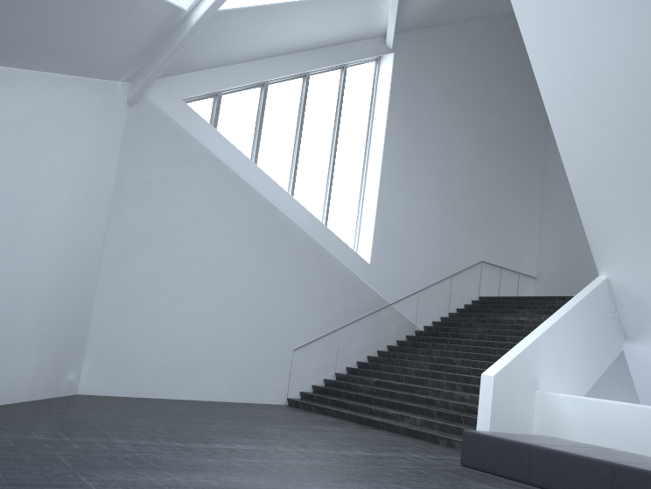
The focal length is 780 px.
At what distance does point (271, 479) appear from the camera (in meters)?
7.78

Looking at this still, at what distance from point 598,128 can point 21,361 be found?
34.2 feet

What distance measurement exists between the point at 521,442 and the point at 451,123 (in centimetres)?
1546

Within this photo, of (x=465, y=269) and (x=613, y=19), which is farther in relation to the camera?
(x=465, y=269)

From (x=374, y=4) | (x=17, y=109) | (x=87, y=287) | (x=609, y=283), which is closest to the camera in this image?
(x=17, y=109)

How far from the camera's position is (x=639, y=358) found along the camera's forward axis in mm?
18707

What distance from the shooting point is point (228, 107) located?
58.5 feet

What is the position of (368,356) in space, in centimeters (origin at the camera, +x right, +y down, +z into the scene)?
(112, 288, 2014)

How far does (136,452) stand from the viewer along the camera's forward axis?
8504 mm

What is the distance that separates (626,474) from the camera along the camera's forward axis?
751cm

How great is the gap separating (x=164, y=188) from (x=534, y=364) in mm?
7993

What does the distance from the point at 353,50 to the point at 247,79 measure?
149 inches

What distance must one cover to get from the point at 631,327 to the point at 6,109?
14110 millimetres

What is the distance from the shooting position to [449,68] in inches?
903

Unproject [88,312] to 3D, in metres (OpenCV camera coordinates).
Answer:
(-4.38, 1.25, 14.58)

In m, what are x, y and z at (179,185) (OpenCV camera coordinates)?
(-3.01, -1.22, 16.13)

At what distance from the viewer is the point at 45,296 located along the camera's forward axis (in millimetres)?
12517

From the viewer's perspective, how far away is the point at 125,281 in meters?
15.2

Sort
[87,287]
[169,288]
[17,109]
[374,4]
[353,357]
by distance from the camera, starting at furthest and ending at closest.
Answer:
1. [353,357]
2. [374,4]
3. [169,288]
4. [87,287]
5. [17,109]

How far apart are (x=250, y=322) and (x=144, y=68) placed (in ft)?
19.6

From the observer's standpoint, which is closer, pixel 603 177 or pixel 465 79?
pixel 603 177

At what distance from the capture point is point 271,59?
1793 centimetres
